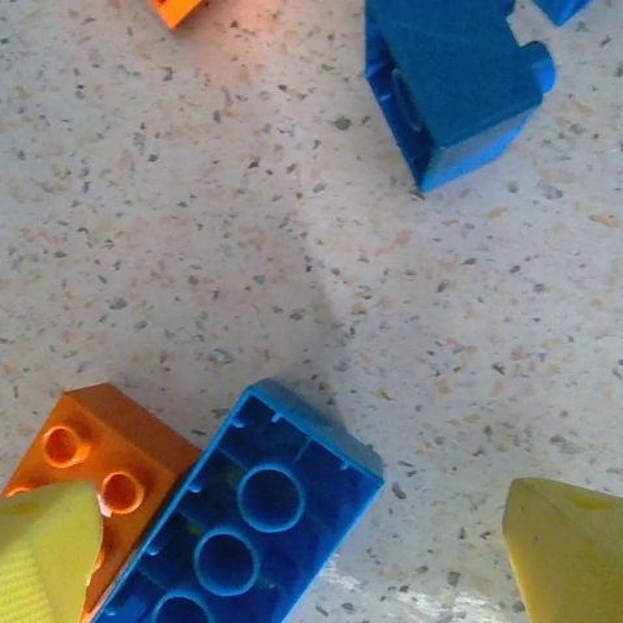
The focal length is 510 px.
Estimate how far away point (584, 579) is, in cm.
7.0
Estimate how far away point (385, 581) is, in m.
0.118
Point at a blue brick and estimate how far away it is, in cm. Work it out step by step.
Pixel: (282, 482)
Endpoints: (175, 495), (307, 586)
Apparent size = √((307 - 175)² + (586 - 495)²) = 160 px
Real size ≈ 3.2 cm
Distance from the camera = focal length × real size / apparent size = 510 × 3.2 / 160 = 10.2 cm
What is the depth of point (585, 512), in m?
0.075
